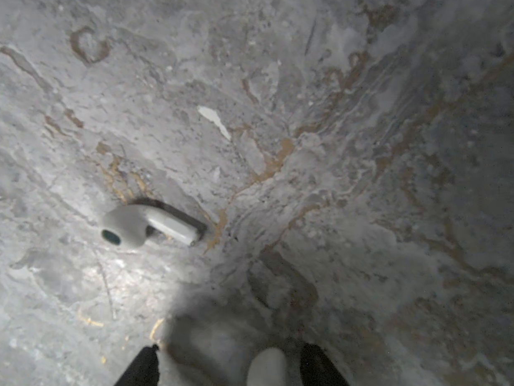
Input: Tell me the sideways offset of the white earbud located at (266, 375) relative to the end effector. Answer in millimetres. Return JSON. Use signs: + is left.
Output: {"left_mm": -14}
